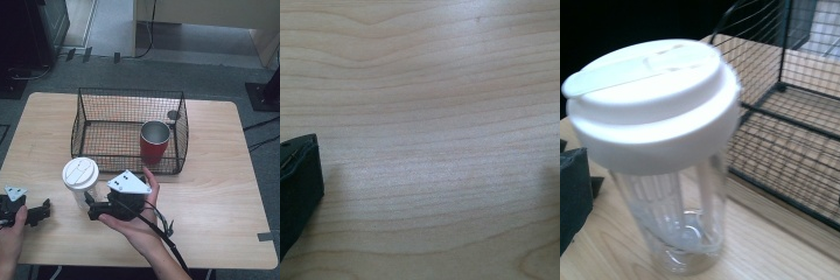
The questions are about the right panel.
camera to the surface at [685, 253] distance pls
a: 5.0 centimetres b: 18.9 centimetres c: 9.7 centimetres d: 2.5 centimetres
b
Estimate depth: the surface at [736, 203].
a: 14.6 centimetres b: 26.4 centimetres
b
How far is the surface at [749, 221] away from the surface at [736, 203]?
a: 4.7 centimetres b: 1.1 centimetres c: 2.3 centimetres
c
Of the surface at [632, 248] and the surface at [638, 98], is the latter farther from the camera?
a: Yes b: No
b
